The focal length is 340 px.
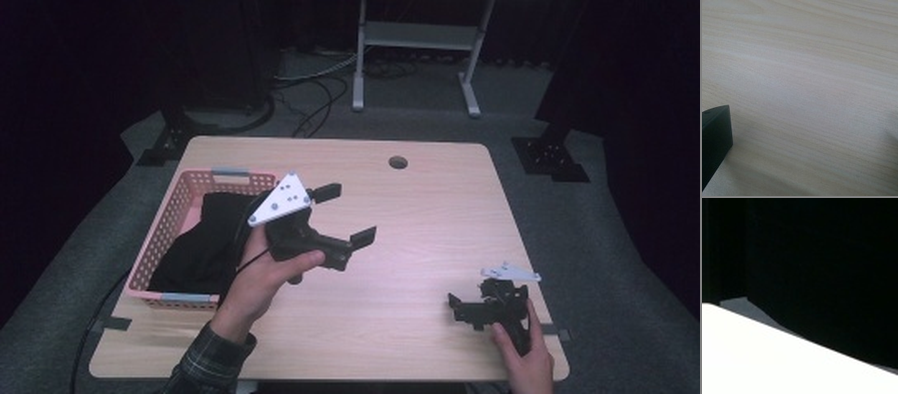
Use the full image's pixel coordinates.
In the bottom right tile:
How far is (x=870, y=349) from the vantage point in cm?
141.7

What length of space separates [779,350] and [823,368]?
7.8cm

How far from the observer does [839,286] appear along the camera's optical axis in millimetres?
1448

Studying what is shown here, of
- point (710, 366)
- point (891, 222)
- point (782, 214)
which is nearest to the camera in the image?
point (710, 366)

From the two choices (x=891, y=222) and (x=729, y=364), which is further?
(x=891, y=222)

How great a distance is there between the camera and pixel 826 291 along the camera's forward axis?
4.932 feet

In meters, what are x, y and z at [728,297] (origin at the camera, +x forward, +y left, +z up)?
(1.866, 0.392, -0.009)

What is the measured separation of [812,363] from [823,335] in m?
1.07

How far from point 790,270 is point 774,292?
176 mm

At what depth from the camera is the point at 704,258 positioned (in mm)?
1710

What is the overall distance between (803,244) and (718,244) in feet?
1.51

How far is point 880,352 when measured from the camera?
4.560ft

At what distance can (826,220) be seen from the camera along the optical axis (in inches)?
55.64

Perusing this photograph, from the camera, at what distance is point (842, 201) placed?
4.407 feet

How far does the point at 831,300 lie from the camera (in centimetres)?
149.8

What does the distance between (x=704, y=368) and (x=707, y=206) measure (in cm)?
126.8

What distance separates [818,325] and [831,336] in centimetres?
8.0

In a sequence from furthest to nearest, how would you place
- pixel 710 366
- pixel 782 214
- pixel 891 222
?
pixel 782 214 > pixel 891 222 > pixel 710 366

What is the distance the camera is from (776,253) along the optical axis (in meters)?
1.66

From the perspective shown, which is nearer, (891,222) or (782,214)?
(891,222)

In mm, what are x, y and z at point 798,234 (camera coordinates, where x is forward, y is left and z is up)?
(1533, 6, 273)

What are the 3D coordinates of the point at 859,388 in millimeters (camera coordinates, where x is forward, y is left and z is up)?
(475, -84, -130)
